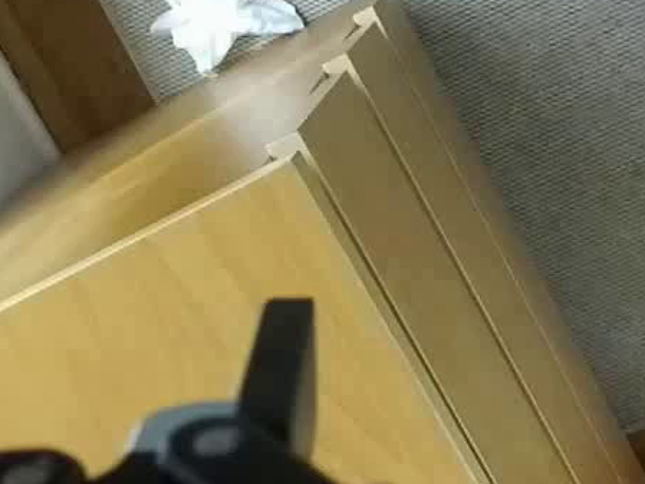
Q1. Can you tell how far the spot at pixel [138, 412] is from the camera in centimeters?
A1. 60 cm or so.

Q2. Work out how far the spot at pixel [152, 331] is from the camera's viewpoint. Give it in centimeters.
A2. Looks like 58 cm.

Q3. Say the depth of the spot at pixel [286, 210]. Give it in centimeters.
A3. It's 54 cm away.

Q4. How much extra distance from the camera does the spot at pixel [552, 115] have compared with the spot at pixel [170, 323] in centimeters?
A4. The spot at pixel [552, 115] is 76 cm farther back.

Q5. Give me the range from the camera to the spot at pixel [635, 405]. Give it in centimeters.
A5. It's 147 cm away.

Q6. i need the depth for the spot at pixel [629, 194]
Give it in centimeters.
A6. It's 135 cm away.

